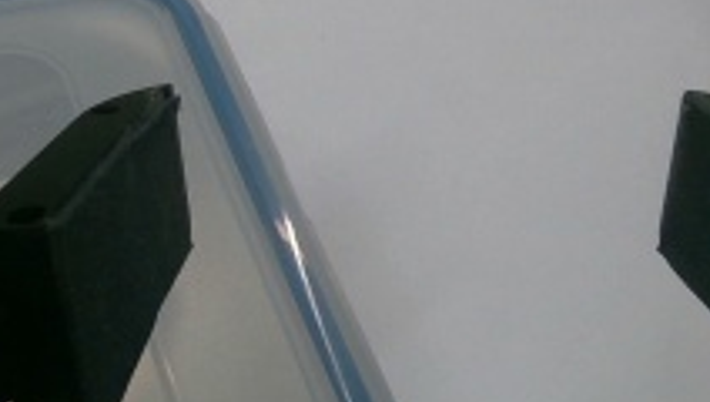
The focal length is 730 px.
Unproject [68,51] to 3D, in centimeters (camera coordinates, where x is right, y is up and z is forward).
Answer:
(-8.3, 4.4, 21.1)

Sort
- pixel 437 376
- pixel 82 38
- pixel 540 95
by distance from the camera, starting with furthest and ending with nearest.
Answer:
pixel 540 95 → pixel 82 38 → pixel 437 376

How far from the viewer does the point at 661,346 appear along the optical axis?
20.2 cm

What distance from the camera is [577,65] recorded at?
0.254 meters

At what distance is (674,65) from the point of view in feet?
0.870

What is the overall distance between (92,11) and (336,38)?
76 millimetres

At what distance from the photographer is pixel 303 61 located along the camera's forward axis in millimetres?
228

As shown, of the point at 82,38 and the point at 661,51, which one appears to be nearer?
the point at 82,38

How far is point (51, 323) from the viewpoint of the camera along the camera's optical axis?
7.6 centimetres

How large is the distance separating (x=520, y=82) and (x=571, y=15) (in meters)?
0.045

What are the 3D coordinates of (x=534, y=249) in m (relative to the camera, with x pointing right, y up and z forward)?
(0.052, -0.014, 0.209)

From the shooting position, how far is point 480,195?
215mm

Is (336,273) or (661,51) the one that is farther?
(661,51)

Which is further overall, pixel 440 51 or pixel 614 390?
pixel 440 51

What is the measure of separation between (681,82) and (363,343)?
161mm

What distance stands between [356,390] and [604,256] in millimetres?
86

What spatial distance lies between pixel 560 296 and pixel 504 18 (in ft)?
0.353

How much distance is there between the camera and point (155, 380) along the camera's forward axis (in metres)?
0.170

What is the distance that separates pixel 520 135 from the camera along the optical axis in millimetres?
231

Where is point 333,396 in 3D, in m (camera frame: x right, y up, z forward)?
(-0.005, -0.046, 0.176)

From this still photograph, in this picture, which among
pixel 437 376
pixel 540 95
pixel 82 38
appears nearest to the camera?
pixel 437 376

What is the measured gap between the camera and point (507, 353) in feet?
0.628

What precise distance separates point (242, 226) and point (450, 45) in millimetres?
100
